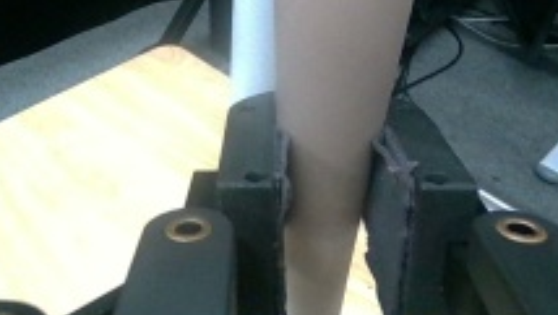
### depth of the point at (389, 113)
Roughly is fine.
0.09 meters from the camera.

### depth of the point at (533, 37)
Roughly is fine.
1.77 meters from the camera.

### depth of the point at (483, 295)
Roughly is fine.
0.07 meters from the camera.

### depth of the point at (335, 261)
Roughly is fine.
0.11 meters from the camera.

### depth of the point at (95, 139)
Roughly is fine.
0.55 meters from the camera.

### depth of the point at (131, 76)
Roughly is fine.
0.63 meters from the camera.

